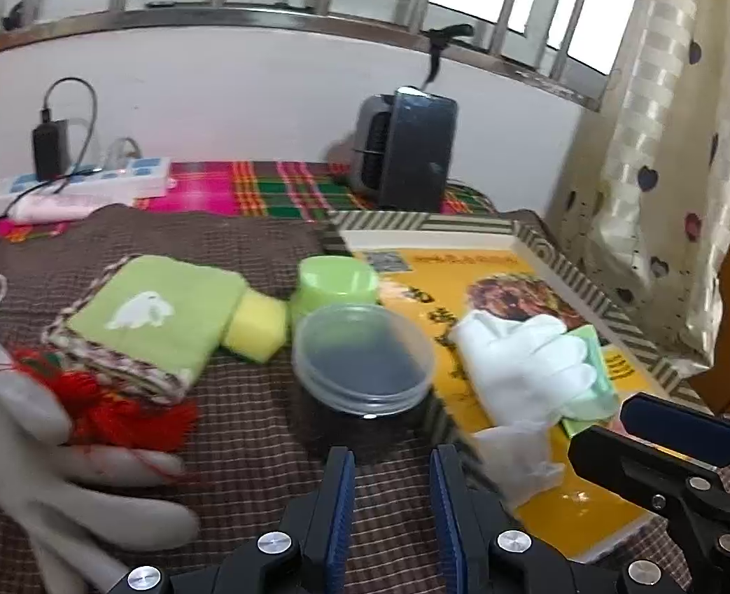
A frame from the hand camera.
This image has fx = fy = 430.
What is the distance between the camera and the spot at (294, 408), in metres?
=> 0.219
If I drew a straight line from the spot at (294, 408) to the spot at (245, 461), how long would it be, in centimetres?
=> 3.9
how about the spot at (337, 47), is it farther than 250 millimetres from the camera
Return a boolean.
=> True
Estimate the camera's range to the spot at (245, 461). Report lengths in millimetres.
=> 206
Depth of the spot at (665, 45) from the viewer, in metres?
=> 0.485
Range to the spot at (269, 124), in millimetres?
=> 568
